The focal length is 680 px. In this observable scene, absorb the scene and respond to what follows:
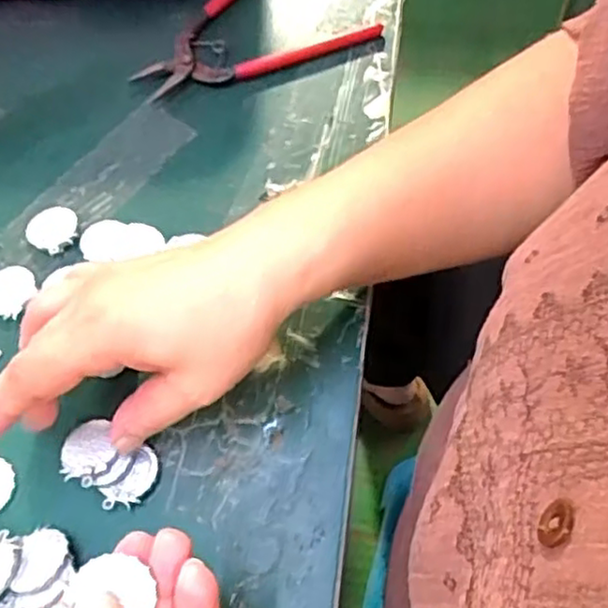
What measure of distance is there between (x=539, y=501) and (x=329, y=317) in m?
0.181

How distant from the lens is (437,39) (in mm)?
1501

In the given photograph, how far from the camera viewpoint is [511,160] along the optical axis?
29.7cm

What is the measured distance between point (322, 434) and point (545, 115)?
0.175m

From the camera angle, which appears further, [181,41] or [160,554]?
[181,41]

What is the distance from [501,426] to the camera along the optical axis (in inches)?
8.31

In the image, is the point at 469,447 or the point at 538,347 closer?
the point at 538,347

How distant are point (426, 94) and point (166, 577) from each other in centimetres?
147.4

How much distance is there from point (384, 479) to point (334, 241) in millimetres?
808

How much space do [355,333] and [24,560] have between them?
181 millimetres

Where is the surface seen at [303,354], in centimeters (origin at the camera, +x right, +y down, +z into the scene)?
(0.0, 2.5, 34.0)

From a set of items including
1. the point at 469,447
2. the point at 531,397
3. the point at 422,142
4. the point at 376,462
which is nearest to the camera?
the point at 531,397

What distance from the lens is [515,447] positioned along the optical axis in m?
0.201

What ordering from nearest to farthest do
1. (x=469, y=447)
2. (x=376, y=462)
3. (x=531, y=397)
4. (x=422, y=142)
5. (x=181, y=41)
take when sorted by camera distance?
(x=531, y=397), (x=469, y=447), (x=422, y=142), (x=181, y=41), (x=376, y=462)

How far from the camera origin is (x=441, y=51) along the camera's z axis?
1522mm

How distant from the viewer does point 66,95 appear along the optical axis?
43.2 centimetres

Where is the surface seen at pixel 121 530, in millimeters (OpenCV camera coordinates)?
(-81, 101, 308)

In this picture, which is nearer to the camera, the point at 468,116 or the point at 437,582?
the point at 437,582

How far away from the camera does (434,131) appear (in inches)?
12.01

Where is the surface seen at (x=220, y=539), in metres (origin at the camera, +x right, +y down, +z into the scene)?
(-0.037, 0.105, 0.306)

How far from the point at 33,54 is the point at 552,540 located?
422 millimetres

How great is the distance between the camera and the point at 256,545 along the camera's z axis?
303mm

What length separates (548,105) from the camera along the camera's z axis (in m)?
0.295
